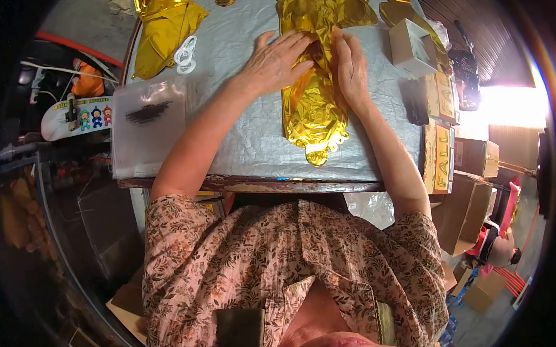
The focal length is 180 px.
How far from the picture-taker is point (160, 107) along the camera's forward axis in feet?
0.981

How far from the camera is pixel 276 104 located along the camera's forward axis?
0.319 metres

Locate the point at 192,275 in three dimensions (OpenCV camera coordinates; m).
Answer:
(-0.098, 0.118, 0.168)

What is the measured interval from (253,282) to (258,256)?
0.042m

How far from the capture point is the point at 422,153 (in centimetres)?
33.8

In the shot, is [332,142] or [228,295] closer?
[228,295]

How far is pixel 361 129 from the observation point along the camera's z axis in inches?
13.10

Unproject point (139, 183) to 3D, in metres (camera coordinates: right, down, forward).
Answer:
(-0.302, 0.021, 0.311)

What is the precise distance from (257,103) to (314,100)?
108 mm

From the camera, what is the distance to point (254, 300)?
16.5cm

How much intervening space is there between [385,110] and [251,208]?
1.223 ft

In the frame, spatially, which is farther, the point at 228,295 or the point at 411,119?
the point at 411,119

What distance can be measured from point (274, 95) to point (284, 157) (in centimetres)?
12.0

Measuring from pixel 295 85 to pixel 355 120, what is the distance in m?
0.137

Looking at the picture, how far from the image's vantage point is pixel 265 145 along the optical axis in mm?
328

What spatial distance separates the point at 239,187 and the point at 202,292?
0.650ft

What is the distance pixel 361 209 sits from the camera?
1166 mm

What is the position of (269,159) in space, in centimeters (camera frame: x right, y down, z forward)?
(-1.6, -2.7, 33.2)

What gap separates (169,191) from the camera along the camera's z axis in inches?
9.06

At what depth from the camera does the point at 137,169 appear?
0.307 m
